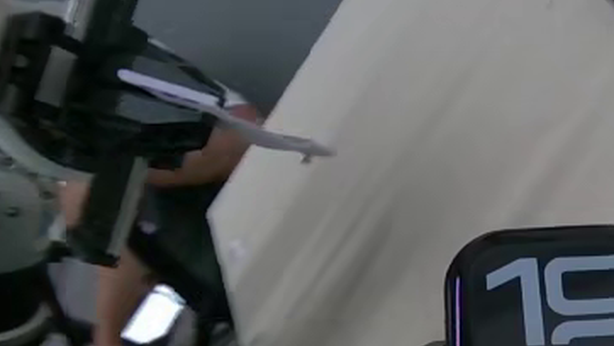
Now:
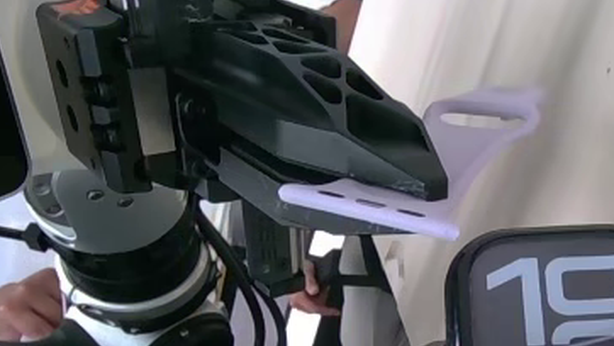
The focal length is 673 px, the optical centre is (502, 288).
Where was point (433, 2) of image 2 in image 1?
[338, 138]
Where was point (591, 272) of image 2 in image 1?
moved
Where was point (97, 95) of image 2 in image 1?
moved
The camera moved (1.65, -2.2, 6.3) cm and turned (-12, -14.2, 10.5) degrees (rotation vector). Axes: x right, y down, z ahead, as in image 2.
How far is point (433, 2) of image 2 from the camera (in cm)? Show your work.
In image 1: (338, 138)
Lens distortion: small
Without the rotation = (338, 138) rotated by (12, 14.2, -10.5) degrees = (464, 8)
Shift in x = 464 - 433 = 31 px
Pixels from centre = 464 - 502 = -38 px
Depth = (focal length * move right - pixels from centre * move ahead) / shift = (673 * 1.65 - (-38) * 6.3) / 31 = (1110.45 - (-239.4)) / 31 = 1349.85 / 31 = 43.5 cm
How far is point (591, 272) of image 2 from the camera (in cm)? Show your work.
In image 1: it moved, so can't triangulate
Depth ≈ 10.0 cm
